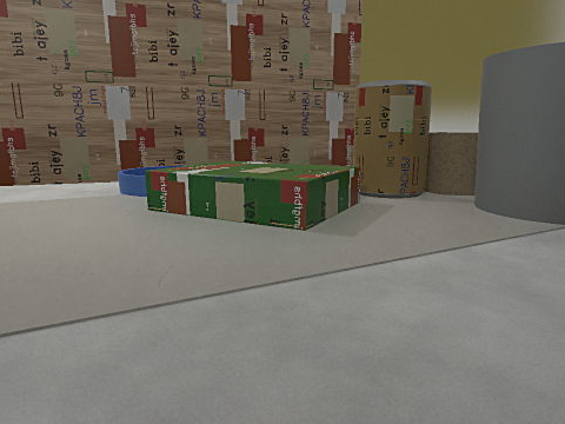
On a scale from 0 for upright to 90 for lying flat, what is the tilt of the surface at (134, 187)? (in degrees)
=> ~2 deg
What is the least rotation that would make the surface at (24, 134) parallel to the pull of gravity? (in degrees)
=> ~0 deg
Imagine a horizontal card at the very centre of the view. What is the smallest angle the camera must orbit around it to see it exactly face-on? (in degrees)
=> ~78 deg
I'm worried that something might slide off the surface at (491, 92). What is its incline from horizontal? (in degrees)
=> ~88 deg
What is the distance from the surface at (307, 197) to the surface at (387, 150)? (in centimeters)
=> ~14.7 centimetres
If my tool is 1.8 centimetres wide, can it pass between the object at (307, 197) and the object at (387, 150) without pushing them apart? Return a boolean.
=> True
